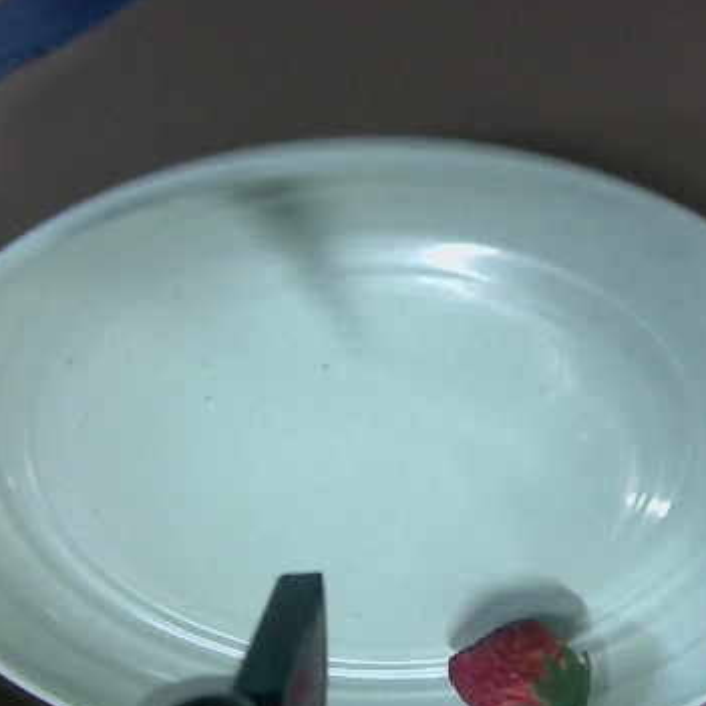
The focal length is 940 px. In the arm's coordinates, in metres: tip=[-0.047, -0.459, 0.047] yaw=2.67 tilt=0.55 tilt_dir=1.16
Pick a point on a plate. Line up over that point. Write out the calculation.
Plate: pixel (467, 381)
Spot straight below the gripper: (507, 411)
Error right in the image ≈ -0.008 m
Error up in the image ≈ 0.009 m
Image right, in the arm's axes = (cos(yaw), sin(yaw)) = (cos(2.67), sin(2.67)) = (-0.891, 0.454)
Image up, in the arm's axes = (-sin(yaw), cos(yaw)) = (-0.454, -0.891)
Move = error right × image right + error up × image up = -0.008 × (-0.891, 0.454) + 0.009 × (-0.454, -0.891) = (0.003, -0.012) m
New position = tip + move = (-0.047, -0.459) + (0.003, -0.012) = (-0.044, -0.471) m
Length of the move = √(0.003² + (-0.012)²) = 0.012 m
Lined up already (within 0.02 m)? 0.012 < 0.02, so yes
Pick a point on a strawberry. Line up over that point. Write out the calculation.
Strawberry: pixel (525, 682)
Spot straight below the gripper: (507, 411)
Error right in the image ≈ 0.004 m
Error up in the image ≈ -0.076 m
Image right, in the arm's axes = (cos(yaw), sin(yaw)) = (cos(2.67), sin(2.67)) = (-0.891, 0.454)
Image up, in the arm's axes = (-sin(yaw), cos(yaw)) = (-0.454, -0.891)
Move = error right × image right + error up × image up = 0.004 × (-0.891, 0.454) + (-0.076) × (-0.454, -0.891) = (0.031, 0.070) m
New position = tip + move = (-0.047, -0.459) + (0.031, 0.070) = (-0.016, -0.389) m
Length of the move = √(0.031² + 0.070²) = 0.077 m
Lined up already (within 0.02 m)? 0.077 ≥ 0.02, so no
